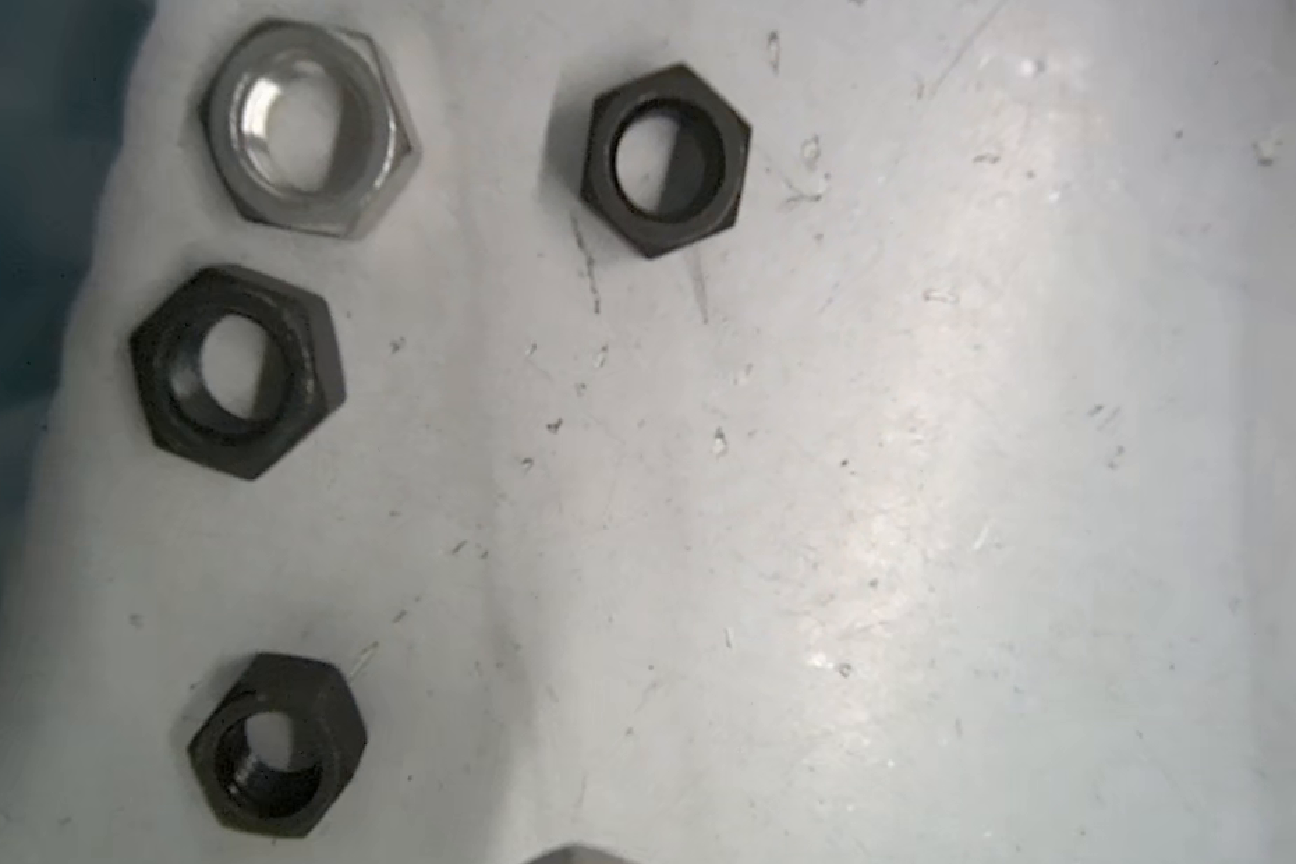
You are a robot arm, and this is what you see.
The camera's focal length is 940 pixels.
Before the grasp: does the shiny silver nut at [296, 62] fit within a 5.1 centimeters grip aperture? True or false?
true
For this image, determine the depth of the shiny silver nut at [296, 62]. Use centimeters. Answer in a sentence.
The camera is separated from the shiny silver nut at [296, 62] by 11.3 centimeters.
